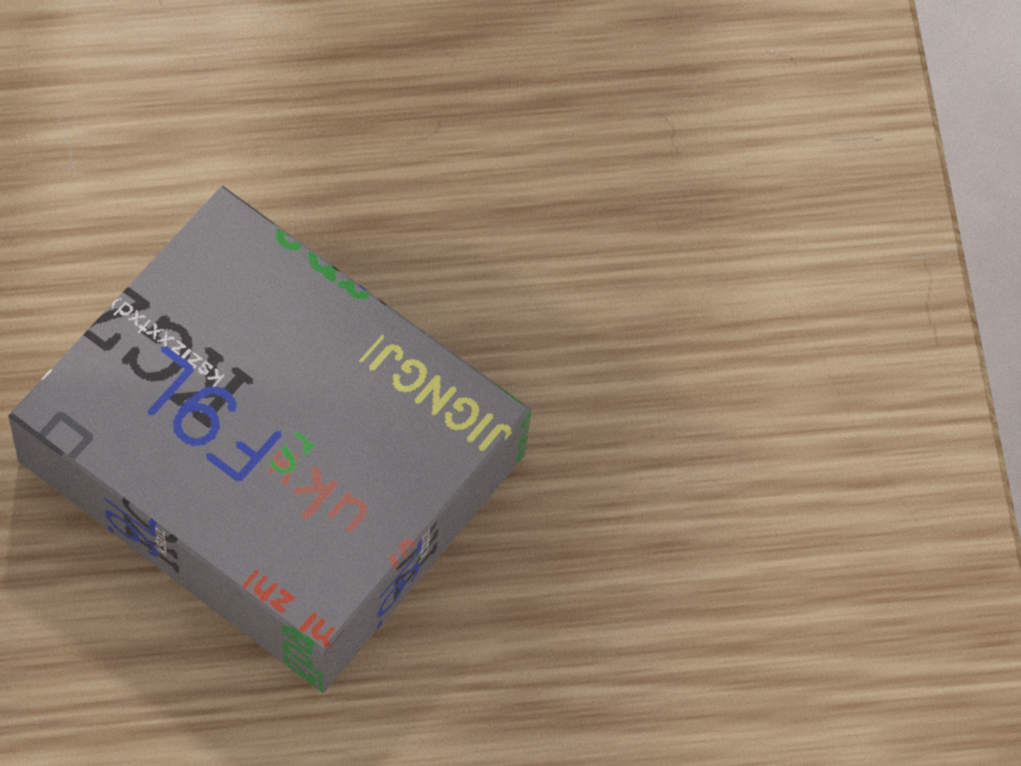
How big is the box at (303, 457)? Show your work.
Physical size ≈ 9.1 cm
Endpoints: (107, 308), (437, 558)
Size in pixels = √((437 - 107)² + (558 - 308)²) = 414 px
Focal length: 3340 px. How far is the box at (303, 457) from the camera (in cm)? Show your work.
Distance = focal length × physical size / size in pixels = 3340 × 9.1 / 414 = 73.4 cm
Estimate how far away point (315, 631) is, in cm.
70.7
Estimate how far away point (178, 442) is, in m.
0.724
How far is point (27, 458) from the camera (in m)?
0.741
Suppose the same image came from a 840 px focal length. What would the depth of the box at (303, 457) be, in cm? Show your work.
Distance = focal length × physical size / size in pixels = 840 × 9.1 / 414 = 18.5 cm
